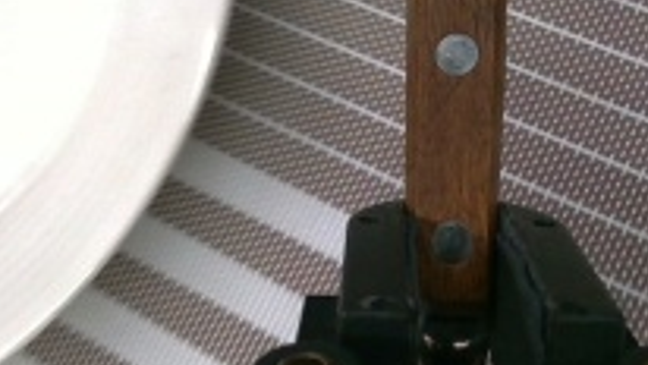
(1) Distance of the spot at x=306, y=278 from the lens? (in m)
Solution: 0.165 meters
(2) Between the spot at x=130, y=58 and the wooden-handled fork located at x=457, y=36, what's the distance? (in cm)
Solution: 10.0 centimeters
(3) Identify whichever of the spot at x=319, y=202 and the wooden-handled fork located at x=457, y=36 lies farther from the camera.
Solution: The spot at x=319, y=202
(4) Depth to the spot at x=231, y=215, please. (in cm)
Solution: 17.5 centimeters
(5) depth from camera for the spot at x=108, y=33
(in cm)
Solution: 18.8 centimeters
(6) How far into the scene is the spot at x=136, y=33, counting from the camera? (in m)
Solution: 0.162 meters
